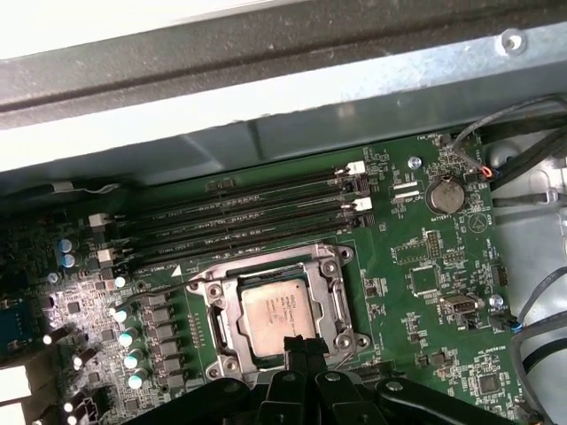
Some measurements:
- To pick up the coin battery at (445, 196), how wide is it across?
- 0.9 inches.
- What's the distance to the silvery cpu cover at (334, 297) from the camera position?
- 8.2 inches.
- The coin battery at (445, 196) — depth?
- 8.2 inches.
